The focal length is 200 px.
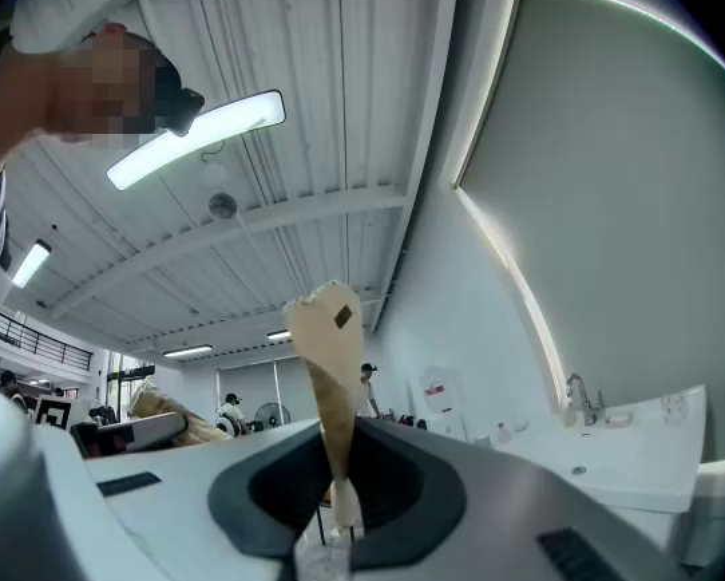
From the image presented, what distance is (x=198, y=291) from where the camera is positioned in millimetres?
2418

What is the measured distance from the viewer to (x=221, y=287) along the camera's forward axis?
2.525m

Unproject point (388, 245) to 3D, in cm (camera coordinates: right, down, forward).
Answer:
(34.4, -58.9, 265.3)

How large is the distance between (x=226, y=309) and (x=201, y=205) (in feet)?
6.995

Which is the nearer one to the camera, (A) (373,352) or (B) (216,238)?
(B) (216,238)

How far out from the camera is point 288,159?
4.858 feet

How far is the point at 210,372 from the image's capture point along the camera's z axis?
425.1cm

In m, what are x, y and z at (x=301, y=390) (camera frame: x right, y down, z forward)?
(-1.427, 2.362, 4.286)

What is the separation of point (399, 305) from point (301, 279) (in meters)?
1.620

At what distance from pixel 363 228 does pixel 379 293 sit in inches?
60.25

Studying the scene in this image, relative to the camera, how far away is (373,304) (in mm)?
4194

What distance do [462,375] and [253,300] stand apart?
312.8cm

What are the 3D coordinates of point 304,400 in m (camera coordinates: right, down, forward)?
(-1.347, 2.595, 4.190)

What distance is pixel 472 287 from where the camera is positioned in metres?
1.506

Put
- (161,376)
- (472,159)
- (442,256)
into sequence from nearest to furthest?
(472,159)
(442,256)
(161,376)

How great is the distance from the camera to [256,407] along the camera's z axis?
13.200 feet

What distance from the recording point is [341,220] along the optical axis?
2209mm

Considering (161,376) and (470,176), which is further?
(161,376)

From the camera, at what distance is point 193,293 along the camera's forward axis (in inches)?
95.05

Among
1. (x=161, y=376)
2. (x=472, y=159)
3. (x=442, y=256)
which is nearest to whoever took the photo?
(x=472, y=159)

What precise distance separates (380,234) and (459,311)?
137.2 cm

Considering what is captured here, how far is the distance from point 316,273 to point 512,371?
2577mm

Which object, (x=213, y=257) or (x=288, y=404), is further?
(x=288, y=404)
